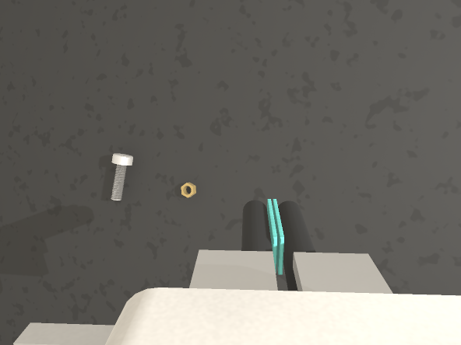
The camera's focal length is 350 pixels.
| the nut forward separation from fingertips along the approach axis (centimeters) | 12.0 |
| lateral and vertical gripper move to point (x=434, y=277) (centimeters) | right by 10.4, down by 7.0 |
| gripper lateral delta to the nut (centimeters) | left by 5.5 |
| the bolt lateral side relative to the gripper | left |
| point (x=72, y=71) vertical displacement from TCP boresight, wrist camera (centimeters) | up by 4.8 |
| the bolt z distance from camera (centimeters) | 27.2 |
